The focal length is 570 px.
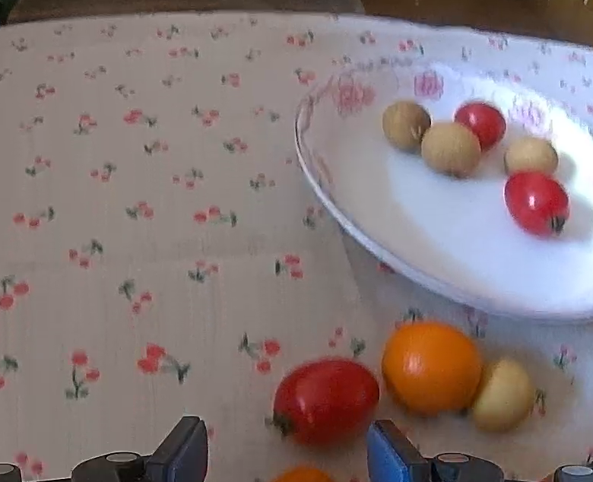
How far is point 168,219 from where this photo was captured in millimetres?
242

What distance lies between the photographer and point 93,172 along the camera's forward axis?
10.09 inches

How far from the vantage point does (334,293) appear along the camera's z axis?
0.750ft

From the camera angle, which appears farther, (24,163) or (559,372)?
(24,163)

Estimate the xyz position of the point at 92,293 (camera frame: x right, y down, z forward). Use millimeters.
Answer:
(-78, 19, 209)

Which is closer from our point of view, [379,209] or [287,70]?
[379,209]

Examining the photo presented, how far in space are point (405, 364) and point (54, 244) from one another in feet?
0.485

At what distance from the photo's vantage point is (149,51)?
0.343 m

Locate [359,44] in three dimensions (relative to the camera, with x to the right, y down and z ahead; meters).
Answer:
(0.043, -0.136, 0.375)

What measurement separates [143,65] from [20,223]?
14.7 centimetres

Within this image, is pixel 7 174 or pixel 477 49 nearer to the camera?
pixel 7 174

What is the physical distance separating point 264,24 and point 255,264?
21.6 cm

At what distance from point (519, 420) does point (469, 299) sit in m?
0.048

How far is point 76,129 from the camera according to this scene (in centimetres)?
27.9

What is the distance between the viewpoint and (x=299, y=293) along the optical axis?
22.6 centimetres

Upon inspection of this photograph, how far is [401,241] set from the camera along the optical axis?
0.245 metres

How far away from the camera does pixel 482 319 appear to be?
23.0cm
